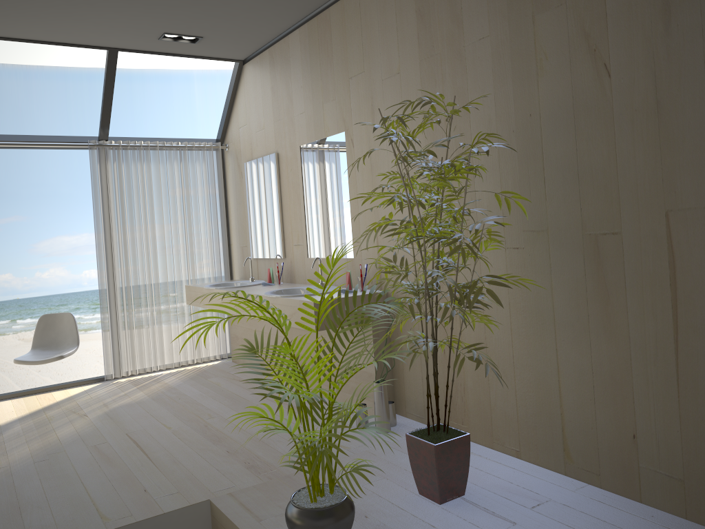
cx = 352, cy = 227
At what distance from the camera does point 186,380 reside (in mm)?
5155

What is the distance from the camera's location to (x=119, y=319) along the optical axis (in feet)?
17.6

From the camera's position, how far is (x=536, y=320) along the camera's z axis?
2849mm

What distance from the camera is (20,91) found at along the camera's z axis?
1416 cm

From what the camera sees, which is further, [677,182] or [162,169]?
[162,169]

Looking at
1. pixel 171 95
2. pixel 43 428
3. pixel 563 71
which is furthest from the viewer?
pixel 171 95

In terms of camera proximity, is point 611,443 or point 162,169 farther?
point 162,169

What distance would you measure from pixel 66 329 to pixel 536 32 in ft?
13.6

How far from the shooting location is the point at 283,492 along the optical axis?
2.79m

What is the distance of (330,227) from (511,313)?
1739mm

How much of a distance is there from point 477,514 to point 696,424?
35.5 inches

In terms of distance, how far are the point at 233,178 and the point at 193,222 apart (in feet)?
1.83

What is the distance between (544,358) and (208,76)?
1438 cm

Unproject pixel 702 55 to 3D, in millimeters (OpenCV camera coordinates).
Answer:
(1238, -610, 2155)

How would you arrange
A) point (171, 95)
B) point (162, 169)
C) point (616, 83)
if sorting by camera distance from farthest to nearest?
point (171, 95), point (162, 169), point (616, 83)

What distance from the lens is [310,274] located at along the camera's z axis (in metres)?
4.66

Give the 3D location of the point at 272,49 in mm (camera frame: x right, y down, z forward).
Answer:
(-656, -1461, 4987)

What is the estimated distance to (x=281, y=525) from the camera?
248cm

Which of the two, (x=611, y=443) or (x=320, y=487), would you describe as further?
(x=611, y=443)

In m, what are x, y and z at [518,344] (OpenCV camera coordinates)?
(0.80, 0.56, 2.95)

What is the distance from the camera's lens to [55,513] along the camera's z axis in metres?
2.74

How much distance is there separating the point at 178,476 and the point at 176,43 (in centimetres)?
330

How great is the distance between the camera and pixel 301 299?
3.68 meters
